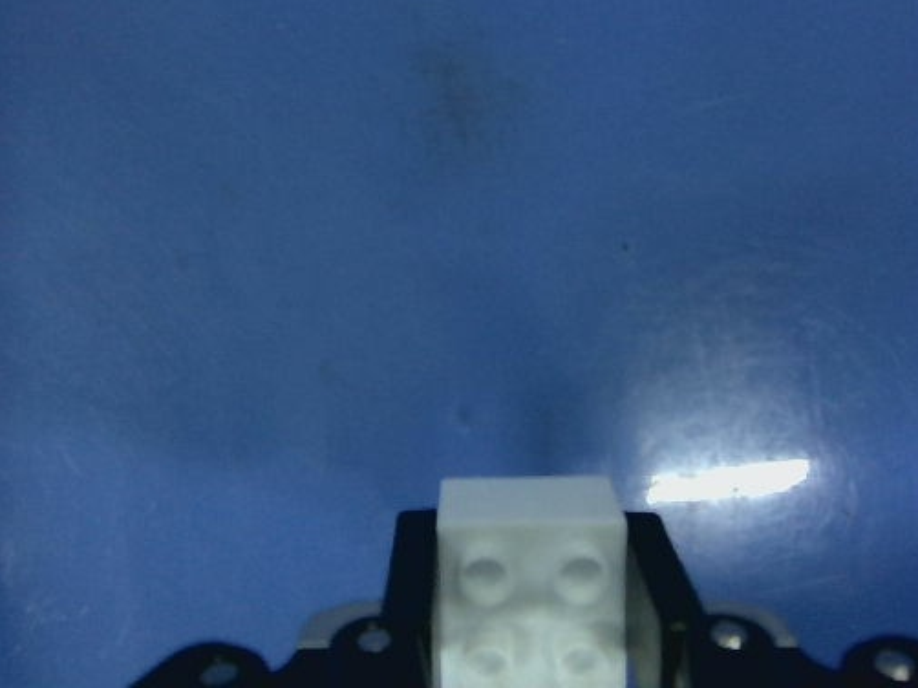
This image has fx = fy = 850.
(1) If the end effector wanted to touch the white block, how should it shift along each of its own axes? In inches, please.
Solution: 0.1 in left, 0.0 in down, 0.6 in back.
